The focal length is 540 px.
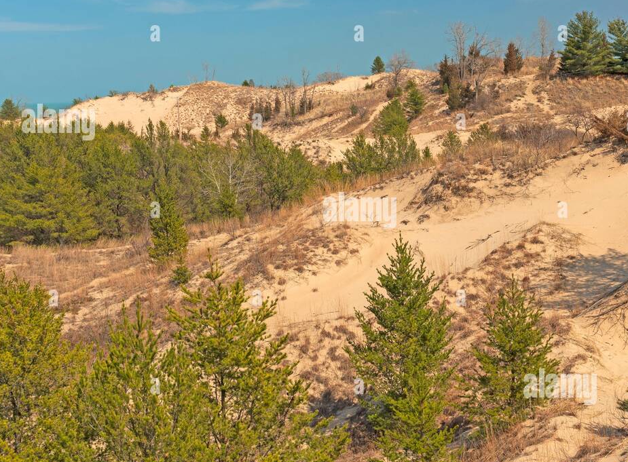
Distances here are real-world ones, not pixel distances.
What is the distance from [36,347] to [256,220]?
1935 centimetres

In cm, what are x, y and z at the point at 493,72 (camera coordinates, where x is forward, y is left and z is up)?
(6403, -2177, 1920)

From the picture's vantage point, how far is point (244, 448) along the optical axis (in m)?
7.75

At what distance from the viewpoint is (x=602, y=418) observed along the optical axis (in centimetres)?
929

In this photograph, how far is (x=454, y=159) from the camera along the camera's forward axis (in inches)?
1043

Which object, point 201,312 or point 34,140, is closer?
point 201,312

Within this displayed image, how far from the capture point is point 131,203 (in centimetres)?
3667

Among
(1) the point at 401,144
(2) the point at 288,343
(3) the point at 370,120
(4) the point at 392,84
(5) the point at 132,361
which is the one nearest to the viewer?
(5) the point at 132,361

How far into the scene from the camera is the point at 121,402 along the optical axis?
681cm

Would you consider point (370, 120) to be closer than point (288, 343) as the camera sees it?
No

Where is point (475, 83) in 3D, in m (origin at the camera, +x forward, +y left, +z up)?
(57.12, -17.41, 15.85)

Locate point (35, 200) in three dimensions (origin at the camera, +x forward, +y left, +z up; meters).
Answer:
(34.04, 16.61, 1.82)

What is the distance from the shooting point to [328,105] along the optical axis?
78.9 metres

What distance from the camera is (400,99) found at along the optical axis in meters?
66.6

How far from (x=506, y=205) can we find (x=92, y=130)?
141 feet

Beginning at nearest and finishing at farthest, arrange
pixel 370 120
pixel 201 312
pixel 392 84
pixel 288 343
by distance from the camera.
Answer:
pixel 201 312
pixel 288 343
pixel 370 120
pixel 392 84

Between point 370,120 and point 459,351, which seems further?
point 370,120

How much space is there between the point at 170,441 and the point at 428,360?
15.9 ft

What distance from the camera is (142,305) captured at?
821 inches

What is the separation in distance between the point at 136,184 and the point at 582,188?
91.4 feet

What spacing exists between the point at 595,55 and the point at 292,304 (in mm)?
46738

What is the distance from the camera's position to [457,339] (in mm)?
14773

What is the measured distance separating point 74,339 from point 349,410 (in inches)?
415
